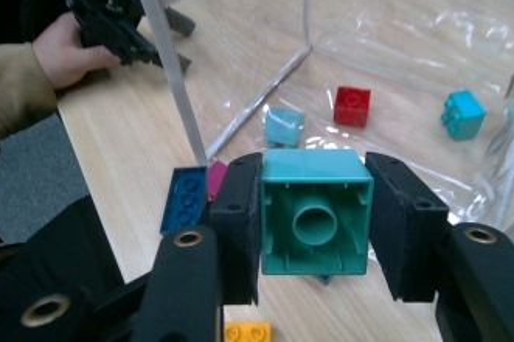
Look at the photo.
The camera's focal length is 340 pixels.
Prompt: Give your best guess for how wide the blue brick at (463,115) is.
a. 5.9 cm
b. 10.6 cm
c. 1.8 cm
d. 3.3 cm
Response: d.

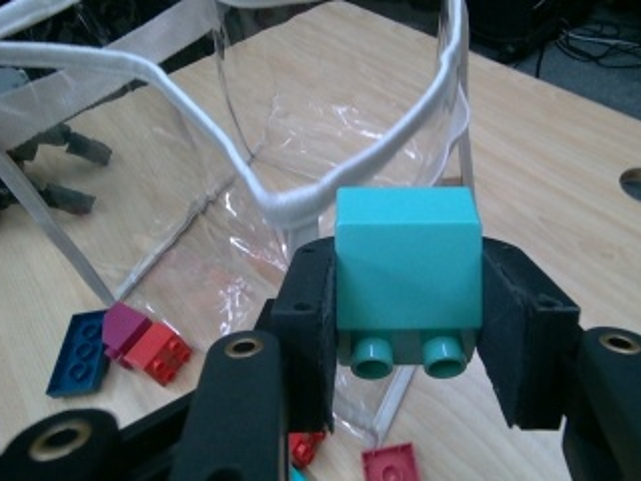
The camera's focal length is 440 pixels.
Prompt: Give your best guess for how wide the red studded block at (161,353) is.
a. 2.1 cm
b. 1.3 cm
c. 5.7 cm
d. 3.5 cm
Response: d.

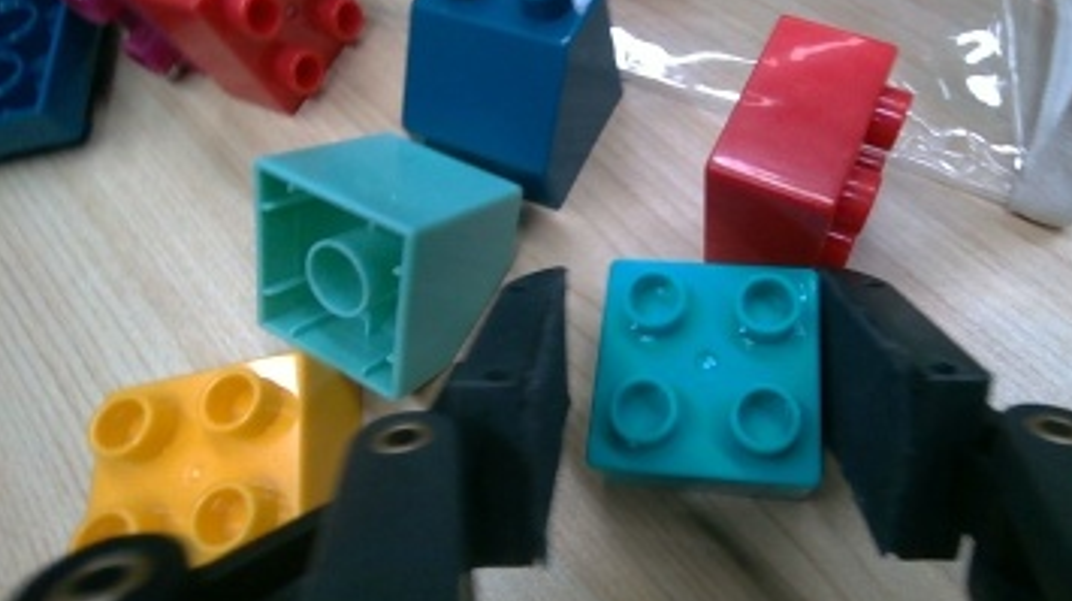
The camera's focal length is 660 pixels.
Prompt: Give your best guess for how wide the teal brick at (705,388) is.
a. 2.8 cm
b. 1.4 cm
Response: a.

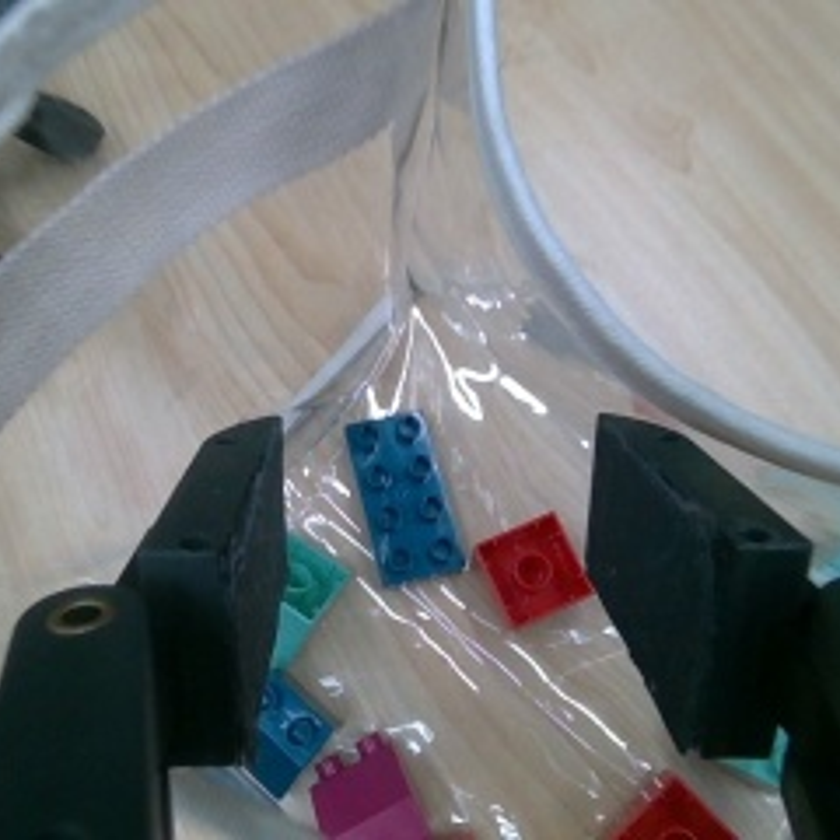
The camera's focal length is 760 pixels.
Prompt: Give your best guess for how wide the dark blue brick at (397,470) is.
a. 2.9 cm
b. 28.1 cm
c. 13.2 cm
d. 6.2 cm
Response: a.

